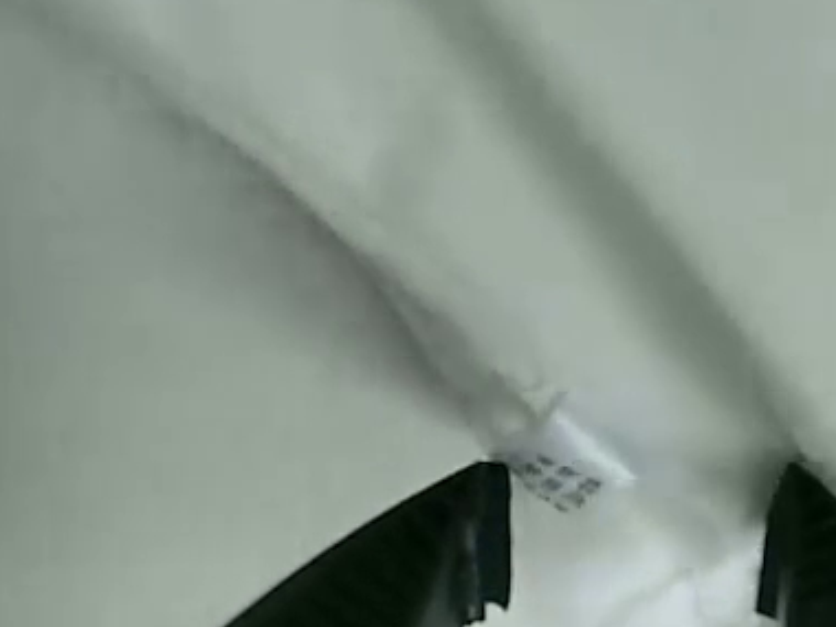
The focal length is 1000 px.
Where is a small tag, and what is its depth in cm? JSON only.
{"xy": [557, 460], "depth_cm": 13.6}
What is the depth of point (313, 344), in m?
0.130
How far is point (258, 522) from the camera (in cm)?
14.2
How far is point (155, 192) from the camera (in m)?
0.122
